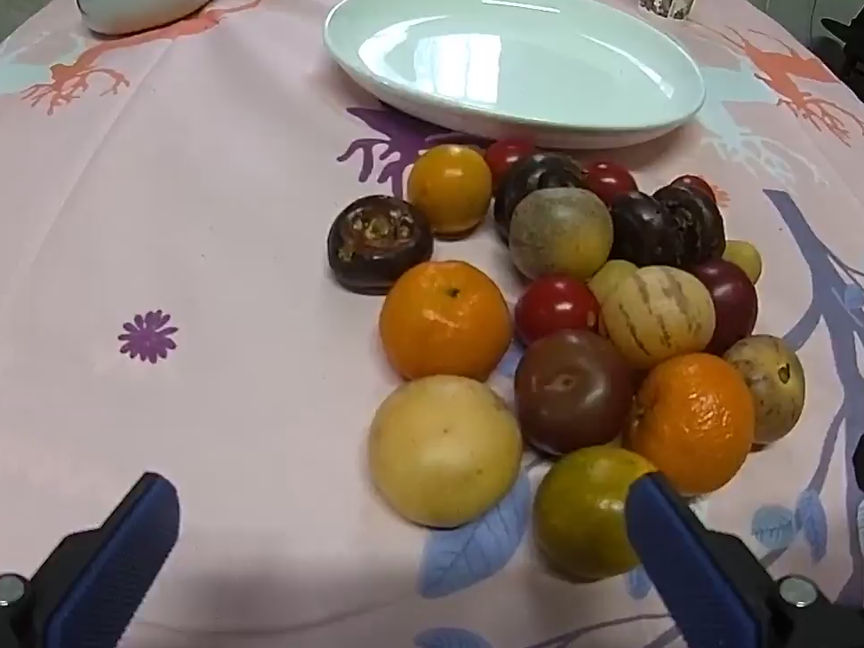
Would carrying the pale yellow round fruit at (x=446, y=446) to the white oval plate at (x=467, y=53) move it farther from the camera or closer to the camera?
farther
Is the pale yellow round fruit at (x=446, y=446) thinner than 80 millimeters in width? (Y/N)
Y
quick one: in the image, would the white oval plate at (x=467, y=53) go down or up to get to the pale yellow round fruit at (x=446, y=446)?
down
